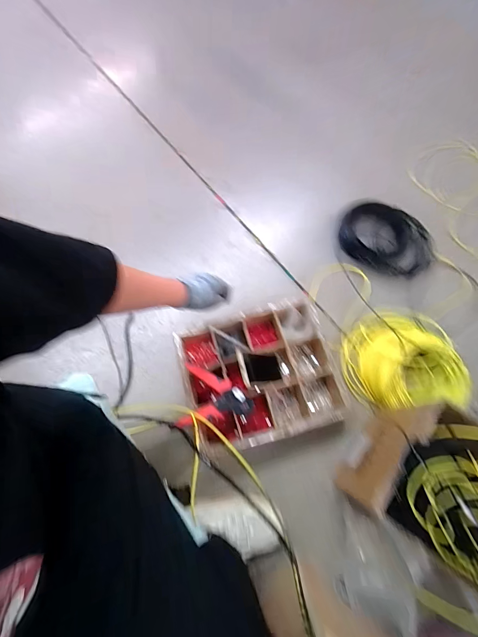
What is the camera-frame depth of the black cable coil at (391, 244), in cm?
83.0
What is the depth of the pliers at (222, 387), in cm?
61.9
